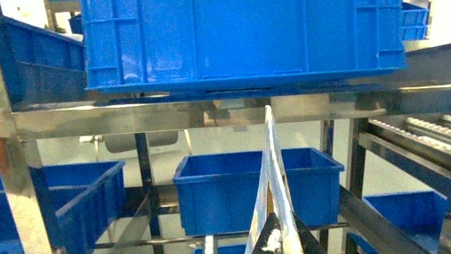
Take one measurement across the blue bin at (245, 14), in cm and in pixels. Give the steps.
Physical size ≈ 38.7 cm
Endpoints: (83, 20), (401, 10)
Size in pixels = sqrt((401 - 83)^2 + (20 - 10)^2) = 318 px
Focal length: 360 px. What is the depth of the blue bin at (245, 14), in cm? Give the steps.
Distance from the camera = focal length * physical size / size in pixels = 360 * 38.7 / 318 = 43.8 cm
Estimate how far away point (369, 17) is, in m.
0.44
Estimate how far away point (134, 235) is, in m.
1.02
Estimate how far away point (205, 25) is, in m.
0.42
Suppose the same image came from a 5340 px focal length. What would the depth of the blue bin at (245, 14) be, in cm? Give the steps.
Distance from the camera = focal length * physical size / size in pixels = 5340 * 38.7 / 318 = 649.9 cm
